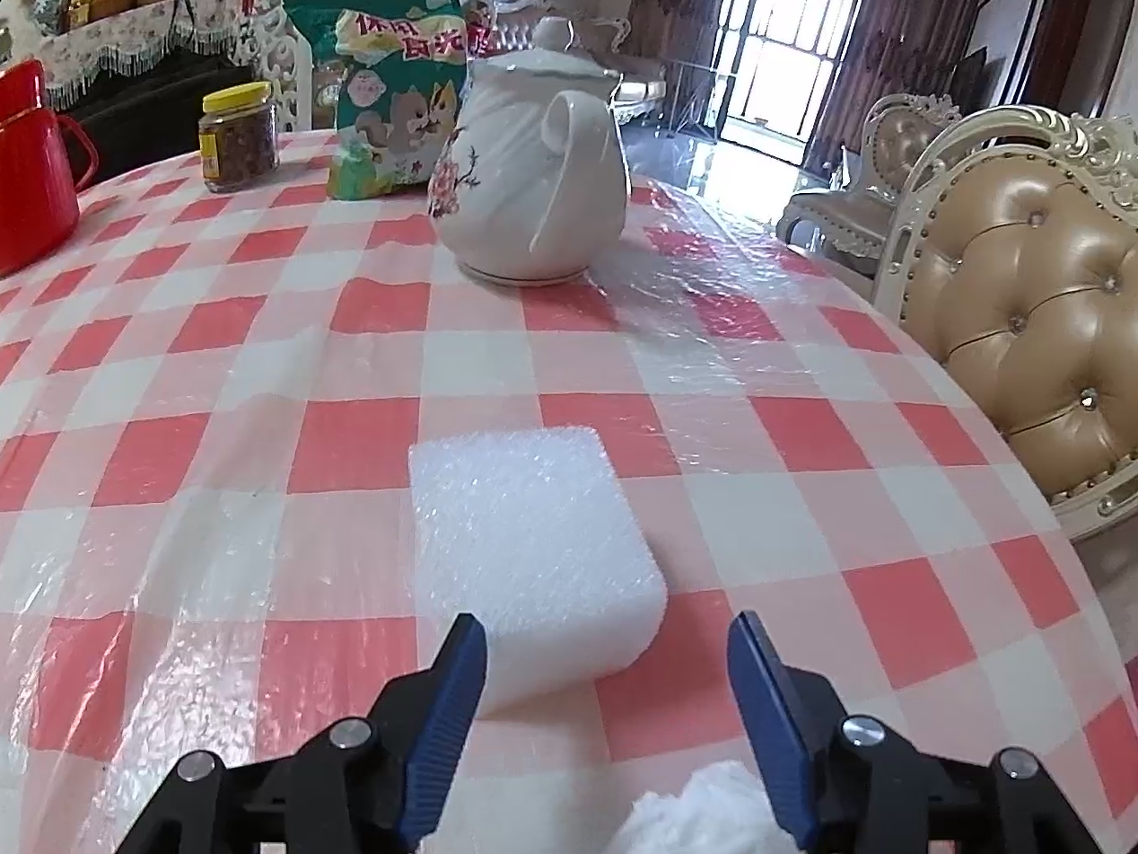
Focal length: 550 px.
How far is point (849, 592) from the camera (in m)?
0.21
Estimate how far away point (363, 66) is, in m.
0.31
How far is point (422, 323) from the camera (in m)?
0.29
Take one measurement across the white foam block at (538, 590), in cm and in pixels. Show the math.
Real size ~ 7.8 cm
Endpoints: (485, 433), (570, 684)
Size in pixels = sqrt((570 - 485)**2 + (684 - 433)**2) = 265 px
